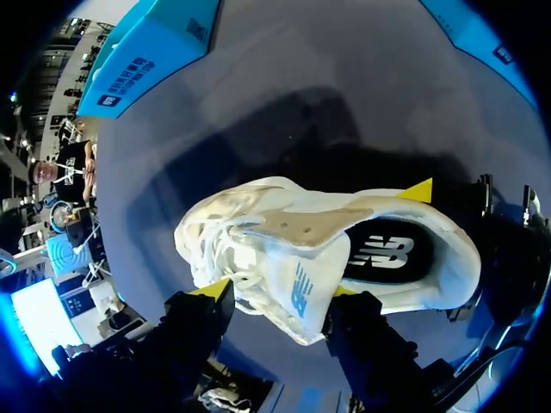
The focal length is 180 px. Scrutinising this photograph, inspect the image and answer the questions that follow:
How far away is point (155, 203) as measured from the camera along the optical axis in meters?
0.281

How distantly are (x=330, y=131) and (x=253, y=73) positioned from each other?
0.128 metres

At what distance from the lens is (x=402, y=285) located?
0.368 feet

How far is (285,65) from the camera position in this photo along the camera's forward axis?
171 millimetres

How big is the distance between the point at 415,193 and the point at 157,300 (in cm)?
52.8

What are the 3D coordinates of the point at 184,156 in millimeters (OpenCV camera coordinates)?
(-134, -82, 240)

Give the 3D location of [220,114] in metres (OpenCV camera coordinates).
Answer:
(-0.071, -0.127, 0.210)

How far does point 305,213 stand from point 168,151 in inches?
10.32

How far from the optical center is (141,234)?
31.9 centimetres

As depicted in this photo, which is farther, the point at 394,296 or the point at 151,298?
the point at 151,298

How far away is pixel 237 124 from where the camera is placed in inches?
8.05

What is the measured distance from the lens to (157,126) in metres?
0.255

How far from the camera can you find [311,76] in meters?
0.165

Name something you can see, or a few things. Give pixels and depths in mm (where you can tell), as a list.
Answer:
- raised shoe tongue (297,259)
- black insole (387,253): 134 mm

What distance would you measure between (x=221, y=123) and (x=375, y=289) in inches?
9.87

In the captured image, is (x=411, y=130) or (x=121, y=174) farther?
(x=121, y=174)

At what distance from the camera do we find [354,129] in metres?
0.163
